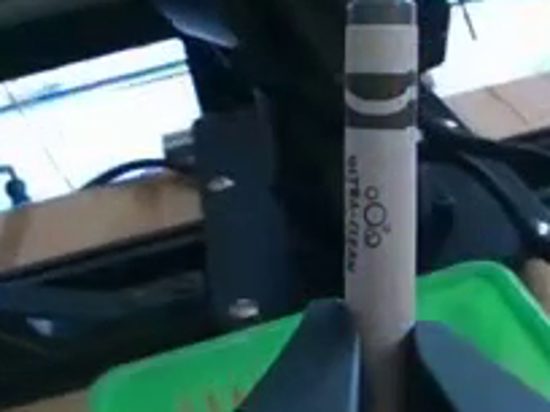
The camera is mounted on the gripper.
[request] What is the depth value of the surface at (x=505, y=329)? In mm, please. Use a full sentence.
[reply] The distance between the lens and the surface at (x=505, y=329) is 222 mm.
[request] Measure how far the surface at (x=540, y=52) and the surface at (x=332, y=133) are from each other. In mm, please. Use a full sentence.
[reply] A straight line from the surface at (x=540, y=52) to the surface at (x=332, y=133) would be 2503 mm long.
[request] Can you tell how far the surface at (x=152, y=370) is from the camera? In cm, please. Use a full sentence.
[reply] Seen from the camera, the surface at (x=152, y=370) lies at a depth of 23.4 cm.
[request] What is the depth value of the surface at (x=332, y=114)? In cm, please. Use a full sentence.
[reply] The surface at (x=332, y=114) sits 30.2 cm from the camera.
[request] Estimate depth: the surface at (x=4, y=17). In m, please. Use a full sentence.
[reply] The surface at (x=4, y=17) appears at a camera distance of 0.684 m.
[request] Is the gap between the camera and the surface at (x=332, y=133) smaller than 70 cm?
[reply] yep
